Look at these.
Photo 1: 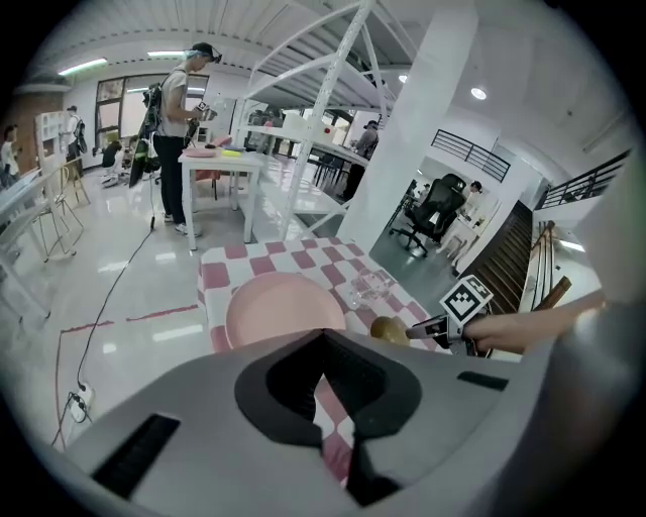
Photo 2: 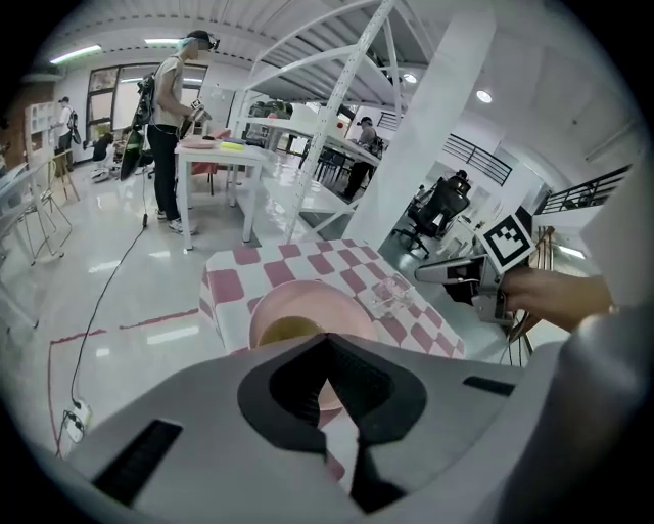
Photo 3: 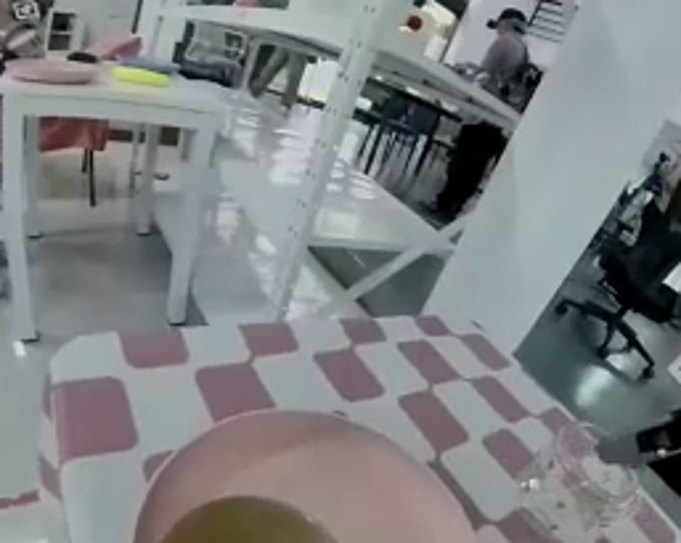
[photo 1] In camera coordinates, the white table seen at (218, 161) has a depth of 80.9 centimetres.
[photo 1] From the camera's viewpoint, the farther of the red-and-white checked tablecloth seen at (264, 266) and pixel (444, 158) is pixel (444, 158).
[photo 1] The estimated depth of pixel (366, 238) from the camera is 109.0 centimetres.
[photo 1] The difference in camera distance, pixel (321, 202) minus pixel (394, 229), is -103.1 centimetres.
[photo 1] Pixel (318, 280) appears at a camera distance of 45.2 centimetres.
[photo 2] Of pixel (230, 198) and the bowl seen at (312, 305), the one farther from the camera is pixel (230, 198).
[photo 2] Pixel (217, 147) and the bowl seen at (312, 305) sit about 119.2 centimetres from each other.
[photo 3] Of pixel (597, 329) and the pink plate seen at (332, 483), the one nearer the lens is the pink plate seen at (332, 483).
